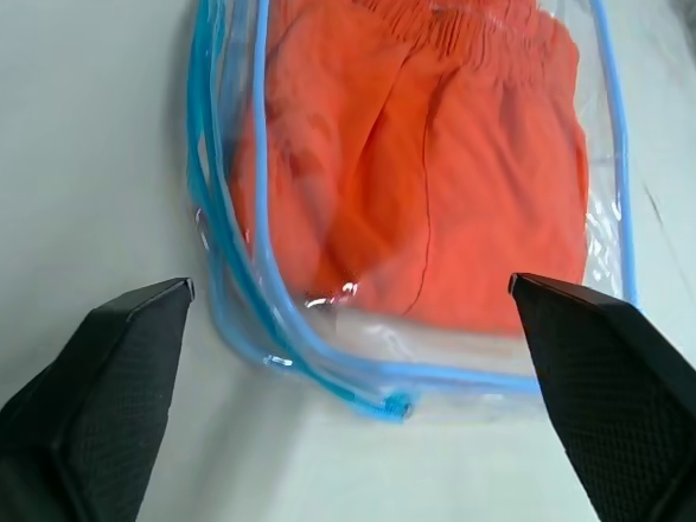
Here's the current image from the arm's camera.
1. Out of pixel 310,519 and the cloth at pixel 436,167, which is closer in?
pixel 310,519
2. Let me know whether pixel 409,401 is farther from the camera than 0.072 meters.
Yes
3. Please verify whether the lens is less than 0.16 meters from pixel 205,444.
Yes
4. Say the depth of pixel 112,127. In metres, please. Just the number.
0.138
